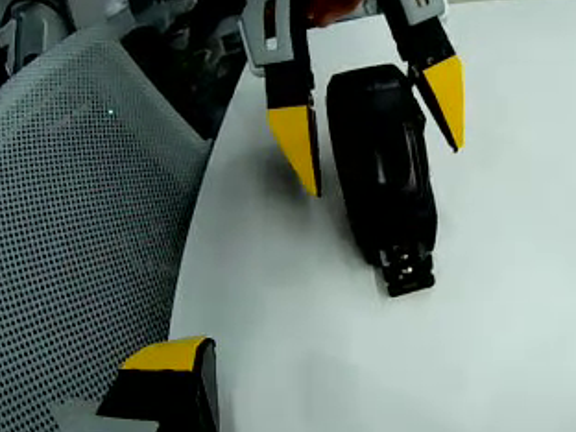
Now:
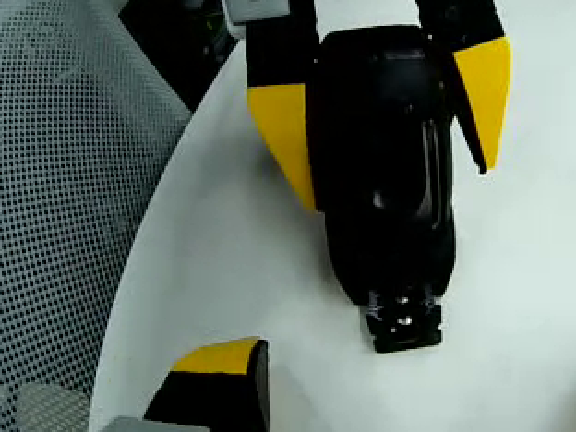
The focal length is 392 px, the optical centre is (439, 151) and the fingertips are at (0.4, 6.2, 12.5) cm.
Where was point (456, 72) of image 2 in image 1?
[427, 84]
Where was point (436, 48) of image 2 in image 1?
[411, 71]
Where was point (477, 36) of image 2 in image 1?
[437, 57]
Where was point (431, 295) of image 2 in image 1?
[423, 250]
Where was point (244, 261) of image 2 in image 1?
[278, 242]
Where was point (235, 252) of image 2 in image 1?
[270, 237]
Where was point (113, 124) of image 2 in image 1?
[145, 152]
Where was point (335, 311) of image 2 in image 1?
[353, 271]
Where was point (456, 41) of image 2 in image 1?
[424, 63]
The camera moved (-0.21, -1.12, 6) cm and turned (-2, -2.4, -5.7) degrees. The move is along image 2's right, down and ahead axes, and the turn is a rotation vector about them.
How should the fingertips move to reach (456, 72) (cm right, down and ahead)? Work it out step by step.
Match in image 1: (427, 84)
Lens distortion: small
Corrected for the turn = (427, 84) rotated by (2, 2.4, 5.7) degrees = (451, 70)
Disparity in x = 451 − 456 = -5 px, too small to triangulate
Estimated depth ≈ 13.3 cm
Right of the camera = (x − centre x) × depth ÷ focal length = (456 − 439) × 13.3 ÷ 392 = 0.6 cm
Down from the camera = (y − centre y) × depth ÷ focal length = (72 − 151) × 13.3 ÷ 392 = -2.7 cm
Offset = (right, down, depth) − fingertips = (0.6, -2.7, 13.3) − (0.4, 6.2, 12.5) = (0.2, -8.9, 0.8) cm
Between the fingers? no
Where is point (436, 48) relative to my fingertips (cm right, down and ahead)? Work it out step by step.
Match in image 1: (411, 71)
Lens distortion: small
Corrected for the turn = (411, 71) rotated by (2, 2.4, 5.7) degrees = (436, 55)
Disparity in y = 55 − 48 = 7 px, too small to triangulate
Estimated depth ≈ 13.4 cm
Right of the camera = (x − centre x) × depth ÷ focal length = (436 − 439) × 13.4 ÷ 392 = -0.1 cm
Down from the camera = (y − centre y) × depth ÷ focal length = (48 − 151) × 13.4 ÷ 392 = -3.5 cm
Offset = (right, down, depth) − fingertips = (-0.1, -3.5, 13.4) − (0.4, 6.2, 12.5) = (-0.5, -9.7, 0.9) cm
Between the fingers? no
